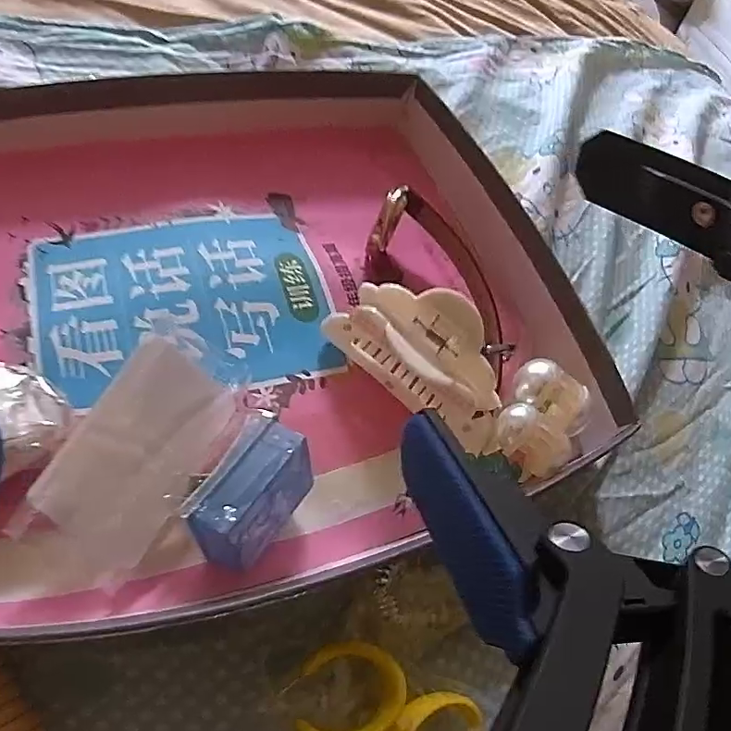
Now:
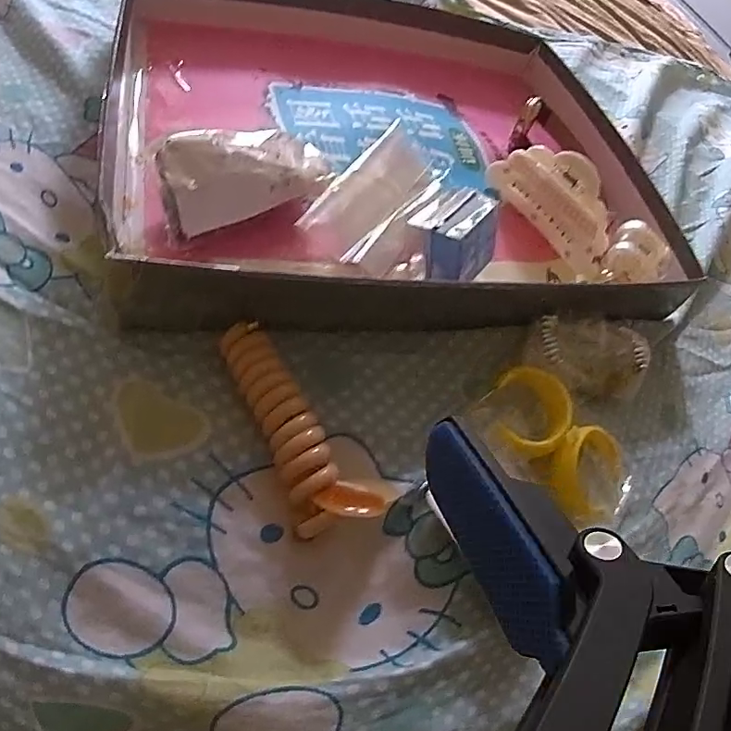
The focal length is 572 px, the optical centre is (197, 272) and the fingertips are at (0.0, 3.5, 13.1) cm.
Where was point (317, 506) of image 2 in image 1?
out of view
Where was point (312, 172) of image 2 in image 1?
[30, 439]
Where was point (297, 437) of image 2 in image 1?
out of view
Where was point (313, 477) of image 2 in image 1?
out of view
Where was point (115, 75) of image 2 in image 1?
out of view
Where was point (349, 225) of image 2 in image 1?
[79, 515]
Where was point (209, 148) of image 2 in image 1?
out of view
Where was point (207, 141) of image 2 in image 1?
out of view
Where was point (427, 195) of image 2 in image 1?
[213, 413]
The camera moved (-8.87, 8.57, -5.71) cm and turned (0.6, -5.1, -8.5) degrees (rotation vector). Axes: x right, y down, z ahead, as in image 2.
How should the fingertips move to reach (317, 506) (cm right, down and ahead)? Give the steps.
Same point in image 1: out of view, so can't triangulate
Estimated depth ≈ 15.5 cm
Right of the camera ≈ 3.5 cm
Down from the camera ≈ 6.9 cm
Offset = (right, down, depth) − fingertips = (3.5, 6.9, 15.5) − (0.0, 3.5, 13.1) = (3.5, 3.4, 2.4) cm
Would closing now pinch that exact spot? no
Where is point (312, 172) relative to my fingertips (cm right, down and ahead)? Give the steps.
Same point in image 1: (30, 439)
Lens distortion: small
With the camera's turn undone = (30, 439) rotated by (-0.6, 5.1, 8.5) degrees = (61, 419)
Shift in x = 61 − 312 = -251 px
Pixels from centre = 61 − 197 = -136 px
Depth = (focal length × move right − pixels from centre × move ahead) ÷ shift = (572 × (-8.87) − (-136) × (-5.71)) ÷ (-251) = (-5073.64 − 776.56) ÷ (-251) = -5850.2 ÷ (-251) = 23.3 cm
Right of the camera ≈ 4.8 cm
Down from the camera ≈ -4.2 cm
Offset = (right, down, depth) − fingertips = (4.8, -4.2, 23.3) − (0.0, 3.5, 13.1) = (4.8, -7.7, 10.2) cm
Would closing now pinch that exact spot? no
